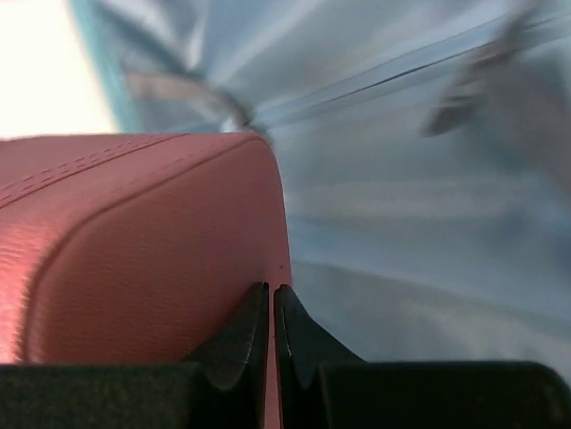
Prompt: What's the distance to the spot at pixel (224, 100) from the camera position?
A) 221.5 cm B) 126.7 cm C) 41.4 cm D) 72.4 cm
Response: C

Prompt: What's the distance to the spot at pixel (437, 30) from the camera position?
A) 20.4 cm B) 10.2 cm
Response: A

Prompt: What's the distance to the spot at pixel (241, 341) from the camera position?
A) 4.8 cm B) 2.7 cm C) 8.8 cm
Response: C

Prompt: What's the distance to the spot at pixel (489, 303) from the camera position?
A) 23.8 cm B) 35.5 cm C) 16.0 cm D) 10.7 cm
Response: A

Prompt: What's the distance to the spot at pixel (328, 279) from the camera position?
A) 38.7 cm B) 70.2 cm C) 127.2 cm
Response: A

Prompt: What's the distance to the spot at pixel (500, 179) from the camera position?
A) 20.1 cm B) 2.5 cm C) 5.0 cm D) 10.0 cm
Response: A

